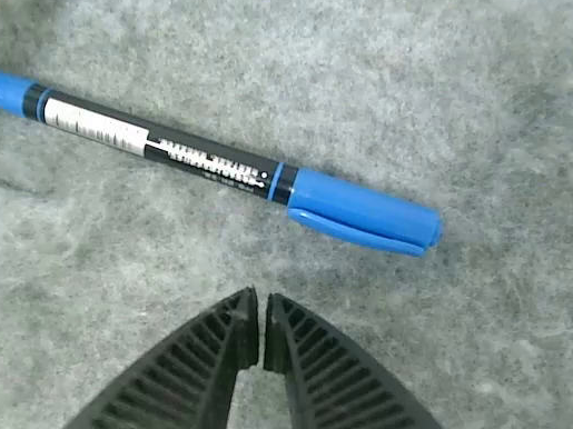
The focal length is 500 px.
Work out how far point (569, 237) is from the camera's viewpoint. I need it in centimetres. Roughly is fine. 14cm
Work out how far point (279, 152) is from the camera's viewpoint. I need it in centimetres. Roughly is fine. 14cm
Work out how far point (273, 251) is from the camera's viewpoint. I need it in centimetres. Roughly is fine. 14cm
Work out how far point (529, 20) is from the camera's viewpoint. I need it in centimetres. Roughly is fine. 14cm
